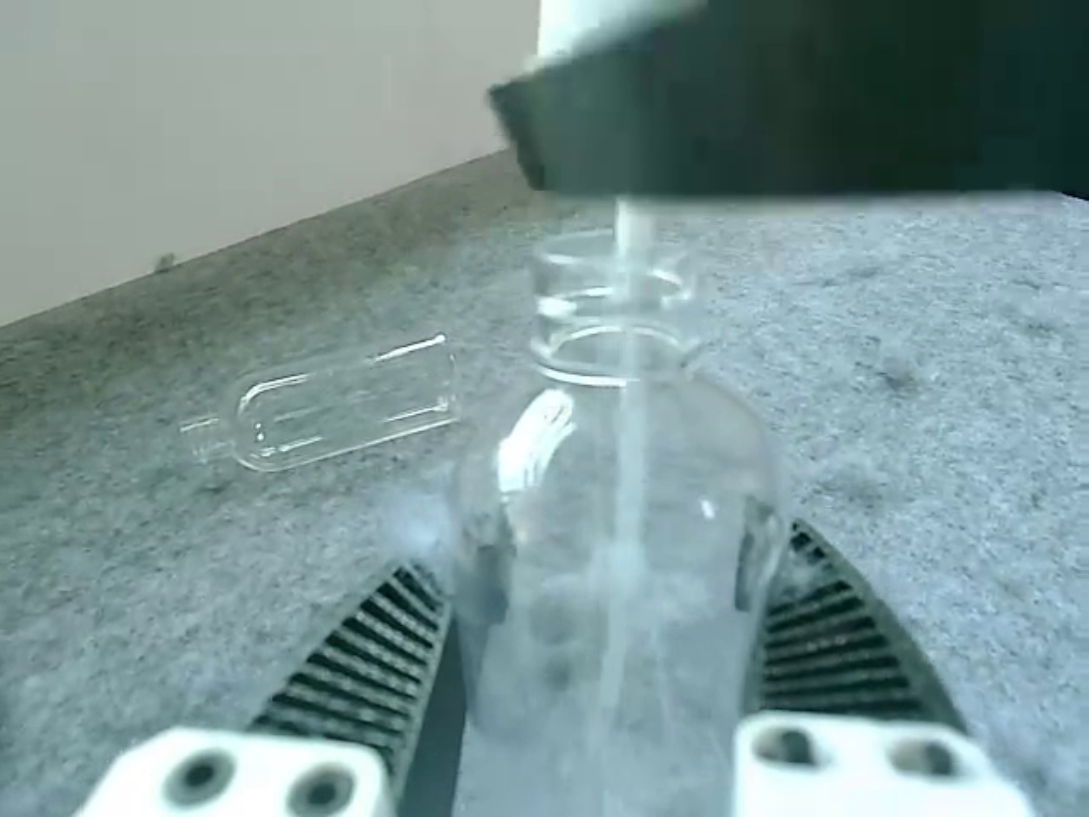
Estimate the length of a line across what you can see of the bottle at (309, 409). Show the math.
Physical size ≈ 12.1 cm
Endpoints: (190, 443), (454, 369)
Size in the image = √((454 - 190)² + (443 - 369)²) = 274 px
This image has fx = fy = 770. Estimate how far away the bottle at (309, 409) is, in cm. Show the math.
Depth = focal length · physical size / size in the image = 770 · 12.1 / 274 = 34.0 cm
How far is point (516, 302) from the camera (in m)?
0.429
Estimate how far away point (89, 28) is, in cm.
38.7
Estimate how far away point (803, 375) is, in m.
0.366
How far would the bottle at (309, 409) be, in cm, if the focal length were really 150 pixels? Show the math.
Depth = focal length · physical size / size in the image = 150 · 12.1 / 274 = 6.6 cm
